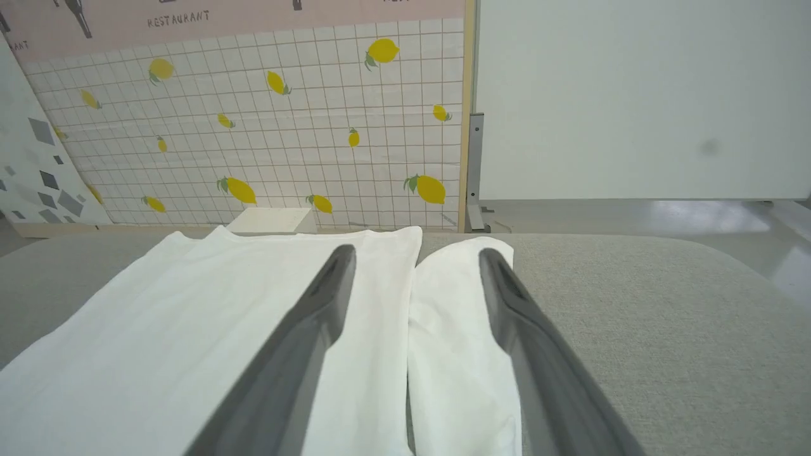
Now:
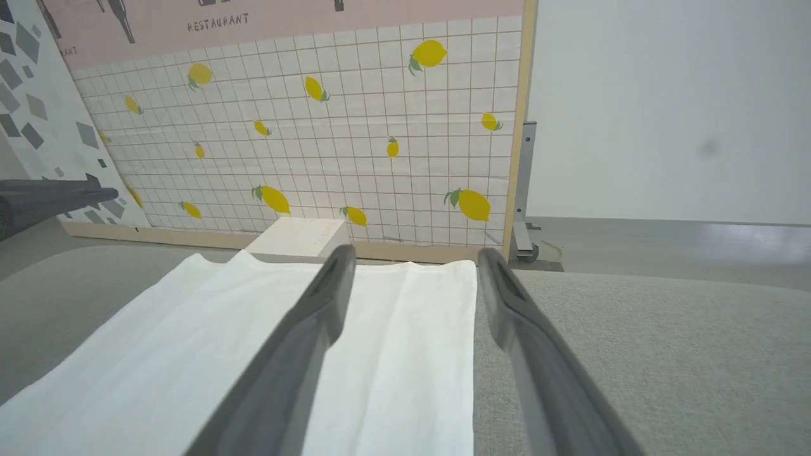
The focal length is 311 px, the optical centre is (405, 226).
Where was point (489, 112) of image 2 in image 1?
[439, 104]
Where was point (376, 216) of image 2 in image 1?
[341, 204]
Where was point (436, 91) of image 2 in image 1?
[391, 85]
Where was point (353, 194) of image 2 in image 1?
[318, 183]
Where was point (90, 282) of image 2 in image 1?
[75, 262]
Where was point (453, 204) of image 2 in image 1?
[412, 189]
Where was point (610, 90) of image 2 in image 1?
[545, 84]
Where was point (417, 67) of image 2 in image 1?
[372, 63]
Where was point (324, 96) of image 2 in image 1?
[286, 90]
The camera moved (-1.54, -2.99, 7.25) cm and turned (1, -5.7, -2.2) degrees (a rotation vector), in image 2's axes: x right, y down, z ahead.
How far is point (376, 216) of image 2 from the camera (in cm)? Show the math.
In image 1: (341, 204)
Lens distortion: small
Without the rotation = (341, 204) rotated by (-1, 5.7, 2.2) degrees = (374, 208)
Shift in y = 208 - 216 = -8 px, too small to triangulate
Estimated depth ≈ 89.8 cm
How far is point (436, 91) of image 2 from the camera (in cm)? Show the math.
In image 1: (391, 85)
Lens distortion: small
Without the rotation = (391, 85) rotated by (-1, 5.7, 2.2) degrees = (427, 91)
Shift in x = 427 - 436 = -9 px, too small to triangulate
Estimated depth ≈ 69.0 cm
